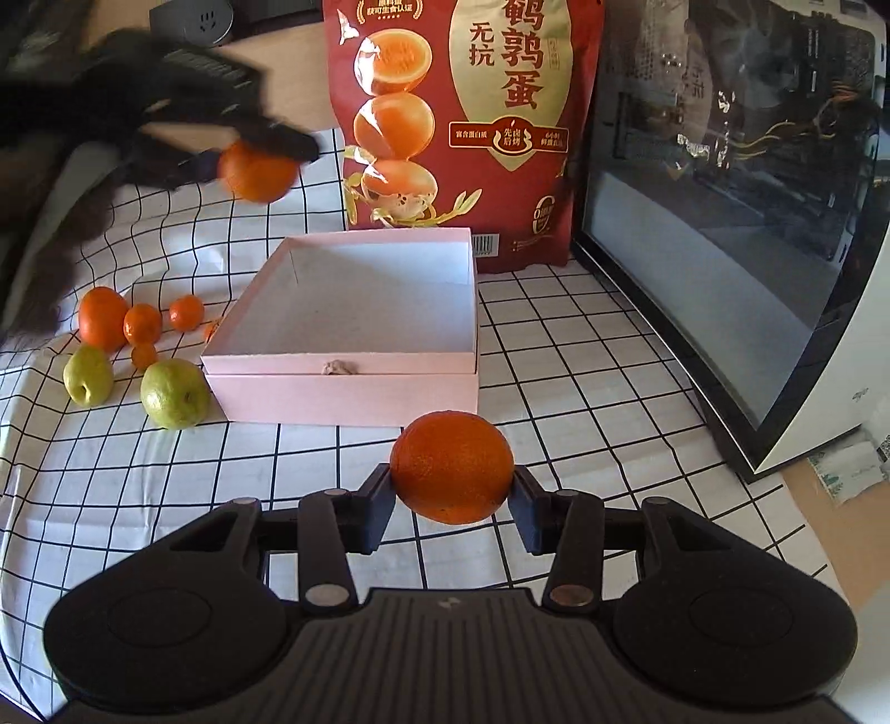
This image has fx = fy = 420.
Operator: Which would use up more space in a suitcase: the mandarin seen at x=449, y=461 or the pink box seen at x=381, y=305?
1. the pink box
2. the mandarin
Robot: 1
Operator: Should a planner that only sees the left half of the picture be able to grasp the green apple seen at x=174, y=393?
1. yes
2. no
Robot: 1
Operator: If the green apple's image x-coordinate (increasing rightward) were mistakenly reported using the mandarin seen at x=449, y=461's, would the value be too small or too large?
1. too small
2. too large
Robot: 2
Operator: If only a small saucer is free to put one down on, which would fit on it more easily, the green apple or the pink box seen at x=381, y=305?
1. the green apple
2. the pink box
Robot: 1
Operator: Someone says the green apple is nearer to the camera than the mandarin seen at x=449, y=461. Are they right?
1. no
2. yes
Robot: 1
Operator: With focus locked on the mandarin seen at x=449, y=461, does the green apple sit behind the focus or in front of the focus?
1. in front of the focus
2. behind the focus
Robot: 2
